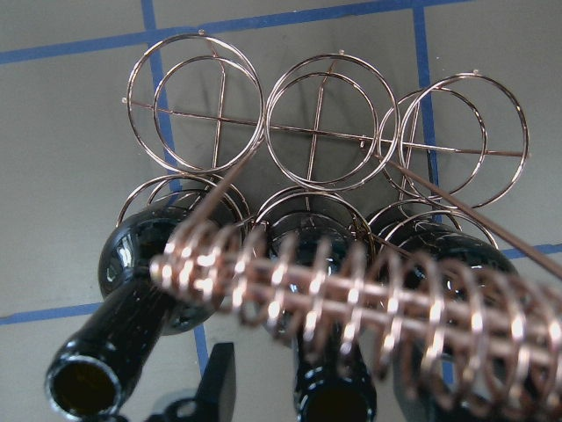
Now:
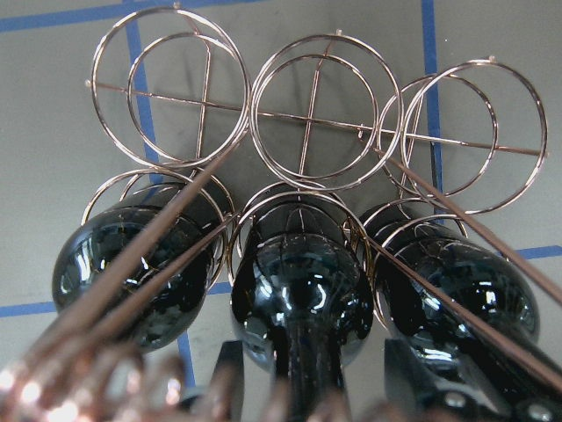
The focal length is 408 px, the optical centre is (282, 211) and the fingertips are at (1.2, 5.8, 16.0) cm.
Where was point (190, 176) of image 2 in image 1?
[211, 181]
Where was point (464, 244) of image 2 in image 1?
[458, 235]
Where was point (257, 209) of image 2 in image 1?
[272, 209]
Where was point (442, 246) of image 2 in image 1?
[438, 236]
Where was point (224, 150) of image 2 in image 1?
[243, 156]
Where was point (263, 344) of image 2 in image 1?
[283, 318]
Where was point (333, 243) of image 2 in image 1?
[342, 234]
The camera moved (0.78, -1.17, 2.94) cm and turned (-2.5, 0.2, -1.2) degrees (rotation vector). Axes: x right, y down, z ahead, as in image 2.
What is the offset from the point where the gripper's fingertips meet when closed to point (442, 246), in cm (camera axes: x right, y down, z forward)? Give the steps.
Same point in image 1: (438, 236)
Lens distortion: small
Without the rotation = (438, 236) rotated by (2.5, -0.2, 1.2) degrees = (436, 221)
Parallax in y = 221 − 246 = -25 px
Pixels from centre = 221 − 211 = 10 px
Depth = (focal length × move down − pixels from centre × move ahead) ÷ parallax = (408 × (-1.17) − 10 × 2.94) ÷ (-25) = (-477.36 − 29.4) ÷ (-25) = -506.76 ÷ (-25) = 20.3 cm
Right of the camera = (x − centre x) × depth ÷ focal length = (442 − 282) × 20.3 ÷ 408 = 8.0 cm
Down from the camera = (y − centre y) × depth ÷ focal length = (246 − 211) × 20.3 ÷ 408 = 1.7 cm
From the fingertips = (right, down, depth) − fingertips = (8.0, 1.7, 20.3) − (1.2, 5.8, 16.0) = (6.8, -4.1, 4.3) cm
Would the fingertips close on that exact spot? no
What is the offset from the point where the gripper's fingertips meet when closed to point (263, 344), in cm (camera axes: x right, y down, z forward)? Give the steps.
Same point in image 1: (283, 318)
Lens distortion: small
Without the rotation = (283, 318) rotated by (2.5, -0.2, 1.2) degrees = (280, 299)
Parallax in y = 299 − 344 = -45 px
Pixels from centre = 299 − 211 = 88 px
Depth = (focal length × move down − pixels from centre × move ahead) ÷ parallax = (408 × (-1.17) − 88 × 2.94) ÷ (-45) = (-477.36 − 258.72) ÷ (-45) = -736.08 ÷ (-45) = 16.4 cm
Right of the camera = (x − centre x) × depth ÷ focal length = (263 − 282) × 16.4 ÷ 408 = -0.8 cm
Down from the camera = (y − centre y) × depth ÷ focal length = (344 − 211) × 16.4 ÷ 408 = 5.3 cm
From the fingertips = (right, down, depth) − fingertips = (-0.8, 5.3, 16.4) − (1.2, 5.8, 16.0) = (-2.0, -0.5, 0.4) cm
Would the fingertips close on that exact spot? yes
